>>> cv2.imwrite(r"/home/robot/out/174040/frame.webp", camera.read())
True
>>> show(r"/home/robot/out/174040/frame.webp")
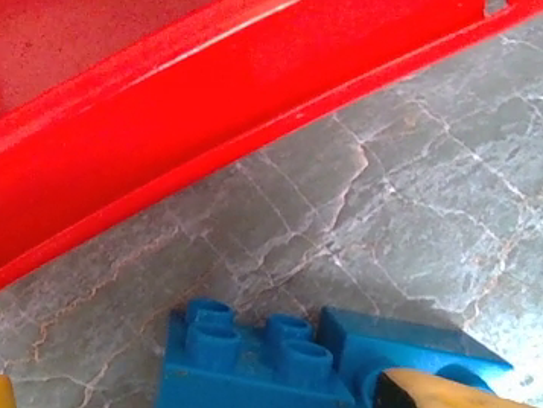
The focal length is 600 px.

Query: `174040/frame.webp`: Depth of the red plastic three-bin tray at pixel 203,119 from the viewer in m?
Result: 0.08 meters.
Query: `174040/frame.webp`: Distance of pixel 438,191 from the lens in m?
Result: 0.13 meters.
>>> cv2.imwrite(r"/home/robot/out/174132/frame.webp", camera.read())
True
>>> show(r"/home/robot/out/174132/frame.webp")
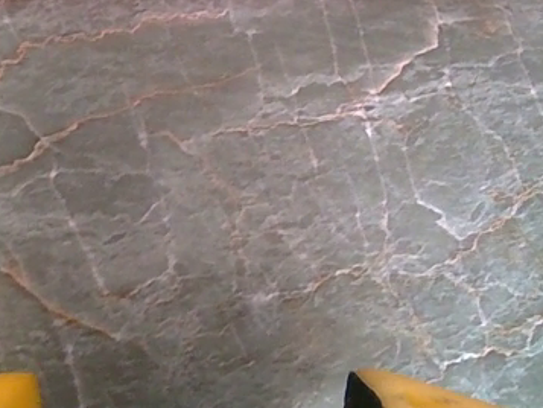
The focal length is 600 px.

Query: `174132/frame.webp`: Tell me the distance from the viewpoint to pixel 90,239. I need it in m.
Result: 0.10 meters.
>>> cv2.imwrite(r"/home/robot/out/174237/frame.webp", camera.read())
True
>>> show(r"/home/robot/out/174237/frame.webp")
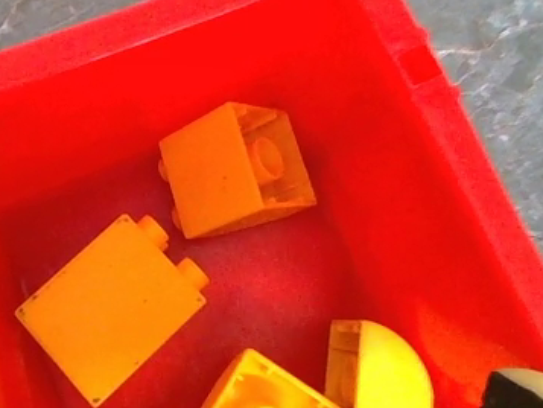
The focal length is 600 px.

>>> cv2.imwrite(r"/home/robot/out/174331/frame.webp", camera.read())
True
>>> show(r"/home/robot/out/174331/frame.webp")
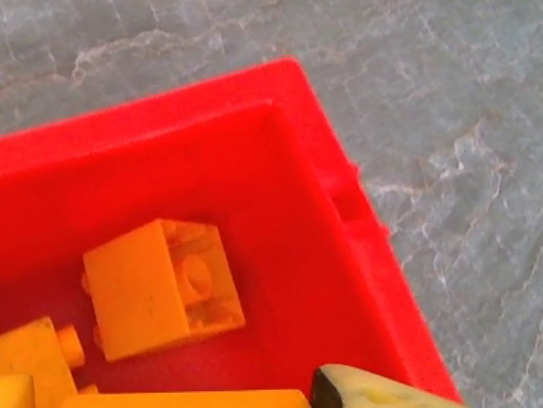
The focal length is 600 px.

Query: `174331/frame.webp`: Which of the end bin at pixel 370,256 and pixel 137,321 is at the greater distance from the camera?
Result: Pixel 137,321.
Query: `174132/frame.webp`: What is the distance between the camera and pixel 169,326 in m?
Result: 0.11 meters.
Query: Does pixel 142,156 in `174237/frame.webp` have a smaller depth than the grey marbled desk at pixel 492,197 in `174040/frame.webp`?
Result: No.
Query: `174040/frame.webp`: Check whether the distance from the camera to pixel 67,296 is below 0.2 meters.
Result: Yes.
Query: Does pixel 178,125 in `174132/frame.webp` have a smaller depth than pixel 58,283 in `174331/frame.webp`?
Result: Yes.
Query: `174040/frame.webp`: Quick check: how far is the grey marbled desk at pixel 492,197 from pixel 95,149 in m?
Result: 0.09 meters.
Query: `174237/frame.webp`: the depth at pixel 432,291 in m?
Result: 0.15 meters.
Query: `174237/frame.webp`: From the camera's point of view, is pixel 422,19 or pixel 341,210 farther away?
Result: Pixel 422,19.
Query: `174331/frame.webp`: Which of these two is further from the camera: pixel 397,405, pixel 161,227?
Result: Pixel 161,227.
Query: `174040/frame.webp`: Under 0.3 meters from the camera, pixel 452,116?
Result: Yes.
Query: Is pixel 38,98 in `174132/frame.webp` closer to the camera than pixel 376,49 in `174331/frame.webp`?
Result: Yes.
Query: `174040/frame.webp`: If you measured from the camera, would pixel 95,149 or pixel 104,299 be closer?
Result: Pixel 95,149.
